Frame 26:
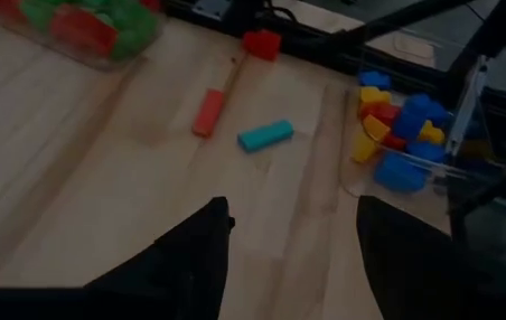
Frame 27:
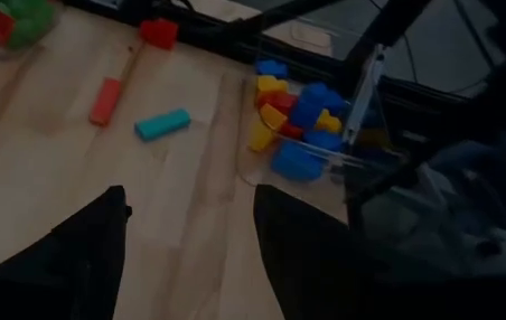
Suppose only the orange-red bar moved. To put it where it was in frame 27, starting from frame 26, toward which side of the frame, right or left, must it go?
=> Left.
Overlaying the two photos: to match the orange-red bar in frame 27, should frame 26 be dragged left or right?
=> Left.
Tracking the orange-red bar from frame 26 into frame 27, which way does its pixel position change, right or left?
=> Left.
